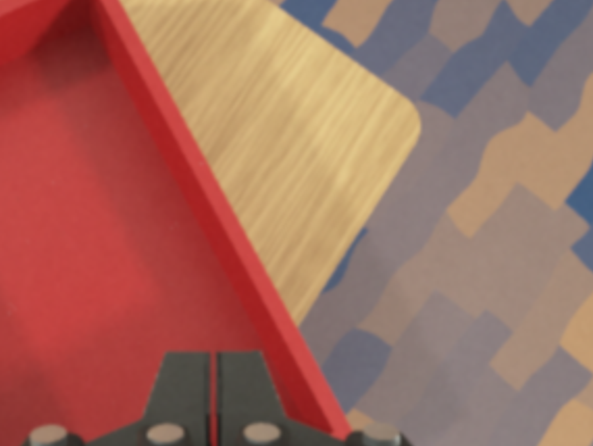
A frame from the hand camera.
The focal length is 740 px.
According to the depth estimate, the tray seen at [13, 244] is 23.5cm from the camera.
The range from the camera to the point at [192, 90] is 26.1cm.
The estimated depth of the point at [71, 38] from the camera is 24.9cm.
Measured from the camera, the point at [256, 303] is 22.8cm away.
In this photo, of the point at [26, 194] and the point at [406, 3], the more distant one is the point at [406, 3].
